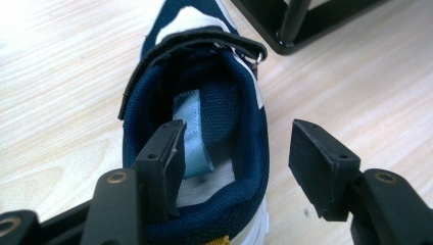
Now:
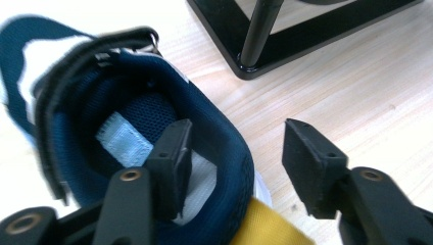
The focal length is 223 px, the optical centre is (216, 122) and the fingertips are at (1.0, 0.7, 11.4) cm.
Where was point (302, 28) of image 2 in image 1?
[337, 1]
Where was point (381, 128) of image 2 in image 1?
[425, 89]
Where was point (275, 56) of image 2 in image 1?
[312, 30]
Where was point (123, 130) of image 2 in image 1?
[192, 107]
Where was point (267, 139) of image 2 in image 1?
[307, 108]
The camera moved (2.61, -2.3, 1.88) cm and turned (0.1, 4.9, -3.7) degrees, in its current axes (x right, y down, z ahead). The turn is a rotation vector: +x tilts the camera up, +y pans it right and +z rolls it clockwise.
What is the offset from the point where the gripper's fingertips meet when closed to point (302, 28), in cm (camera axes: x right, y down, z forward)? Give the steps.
Same point in image 1: (337, 1)
Lens distortion: small
Without the rotation = (337, 1) rotated by (-0.1, -4.9, 3.7) degrees = (320, 14)
Shift in x = 320 - 302 = 18 px
Pixels from centre = 320 - 216 = 104 px
Depth = (focal length * move right - pixels from centre * move ahead) / shift = (223 * 2.61 - 104 * 1.88) / 18 = (582.03 - 195.52) / 18 = 386.51 / 18 = 21.5 cm
Right of the camera ~ 8.3 cm
Down from the camera ~ -9.2 cm
From the fingertips = (right, down, depth) - fingertips = (8.3, -9.2, 21.5) - (1.0, 0.7, 11.4) = (7.3, -9.9, 10.1) cm
Is that point where the fingertips would close? no
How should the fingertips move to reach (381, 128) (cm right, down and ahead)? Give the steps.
Same point in image 1: (425, 89)
Lens distortion: small
Without the rotation = (425, 89) rotated by (-0.1, -4.9, 3.7) degrees = (393, 104)
Shift in y = 104 - 128 = -24 px
Pixels from centre = 104 - 122 = -18 px
Depth = (focal length * move down - pixels from centre * move ahead) / shift = (223 * (-2.3) - (-18) * 1.88) / (-24) = (-512.9 - (-33.84)) / (-24) = -479.06 / (-24) = 20.0 cm
Right of the camera ~ 15.0 cm
Down from the camera ~ 0.5 cm
From the fingertips = (right, down, depth) - fingertips = (15.0, 0.5, 20.0) - (1.0, 0.7, 11.4) = (14.0, -0.2, 8.6) cm
Is that point where the fingertips would close? no
